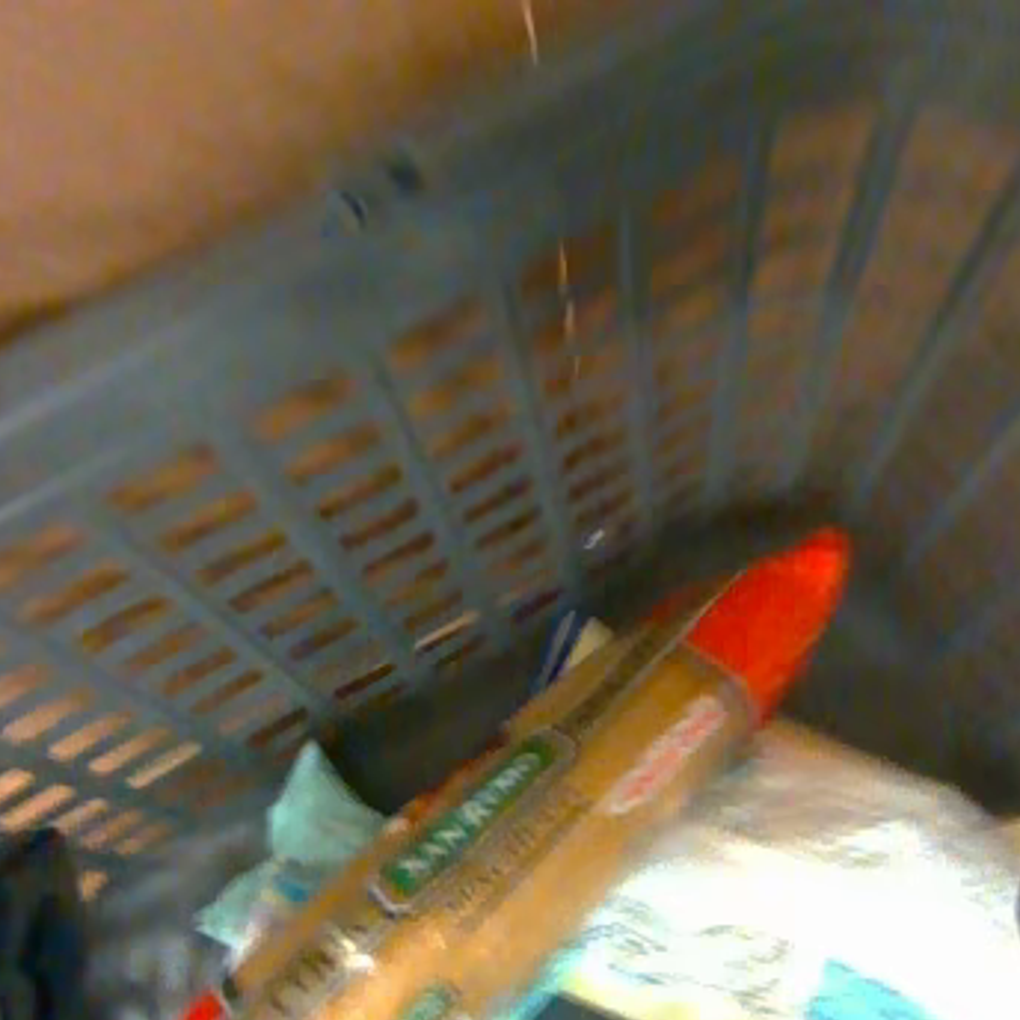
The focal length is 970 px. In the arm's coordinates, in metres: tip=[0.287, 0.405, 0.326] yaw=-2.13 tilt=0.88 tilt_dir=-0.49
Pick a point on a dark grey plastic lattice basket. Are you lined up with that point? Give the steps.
Dark grey plastic lattice basket: pixel (891, 262)
Where the gripper would land if it went straight down: (611, 940)
Gap right in the picture ≈ 0.085 m
Gap up in the picture ≈ 0.178 m
Picture right, in the arm's axes = (cos(yaw), sin(yaw)) = (cos(-2.13), sin(-2.13)) = (-0.531, -0.848)
Picture up, in the arm's axes = (-sin(yaw), cos(yaw)) = (0.848, -0.531)
Move = gap right × picture right + gap up × picture up = 0.085 × (-0.531, -0.848) + 0.178 × (0.848, -0.531) = (0.106, -0.167) m
Goal = tip + move = (0.287, 0.405) + (0.106, -0.167) = (0.393, 0.238) m
Length of the move = √(0.106² + (-0.167)²) = 0.198 m
Lined up (within 0.02 m)? 0.198 ≥ 0.02, so no
